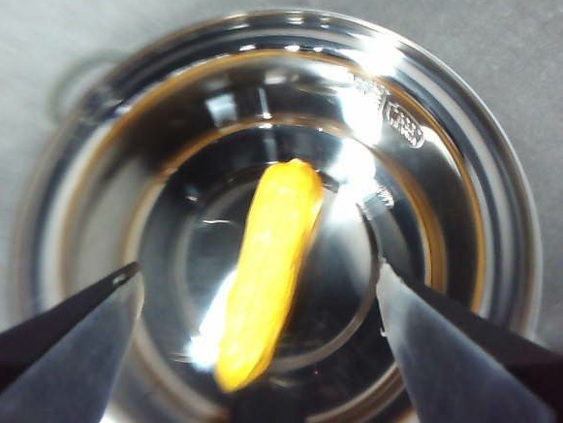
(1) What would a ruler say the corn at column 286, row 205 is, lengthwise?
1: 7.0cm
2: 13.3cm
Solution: 2: 13.3cm
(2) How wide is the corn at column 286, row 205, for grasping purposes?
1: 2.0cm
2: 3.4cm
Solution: 2: 3.4cm
